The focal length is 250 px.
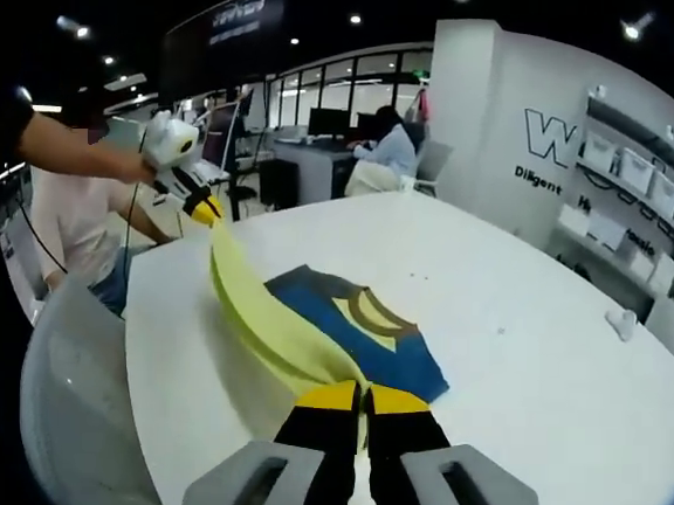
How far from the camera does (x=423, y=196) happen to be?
1.063 m

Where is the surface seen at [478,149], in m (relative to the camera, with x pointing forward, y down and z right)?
(1.979, -1.040, 1.341)

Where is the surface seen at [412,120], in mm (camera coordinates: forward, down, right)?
(2275, -1412, 767)

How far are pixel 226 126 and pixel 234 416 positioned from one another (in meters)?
0.786

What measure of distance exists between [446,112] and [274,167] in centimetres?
196.6

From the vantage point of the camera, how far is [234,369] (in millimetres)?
301

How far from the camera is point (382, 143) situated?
1.957m

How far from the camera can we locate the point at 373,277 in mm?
509

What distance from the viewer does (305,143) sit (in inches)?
100.34

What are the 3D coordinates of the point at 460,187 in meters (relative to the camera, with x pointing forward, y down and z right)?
(2.261, -0.689, 1.250)

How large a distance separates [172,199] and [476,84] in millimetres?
2635

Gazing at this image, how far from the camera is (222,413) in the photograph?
0.241m

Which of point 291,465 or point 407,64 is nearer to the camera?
point 291,465

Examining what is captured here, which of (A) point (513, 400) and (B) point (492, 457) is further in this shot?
(A) point (513, 400)

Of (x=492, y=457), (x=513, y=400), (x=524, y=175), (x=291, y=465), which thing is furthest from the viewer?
(x=524, y=175)

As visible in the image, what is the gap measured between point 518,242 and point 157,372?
1.098 m

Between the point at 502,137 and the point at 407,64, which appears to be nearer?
the point at 502,137

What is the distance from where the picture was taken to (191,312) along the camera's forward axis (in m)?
0.386

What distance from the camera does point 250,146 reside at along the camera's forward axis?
14.809 feet

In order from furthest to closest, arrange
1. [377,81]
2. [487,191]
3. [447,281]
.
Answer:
1. [377,81]
2. [487,191]
3. [447,281]

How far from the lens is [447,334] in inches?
14.83

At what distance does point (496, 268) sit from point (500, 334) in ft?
0.885

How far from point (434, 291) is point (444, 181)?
7.448 ft
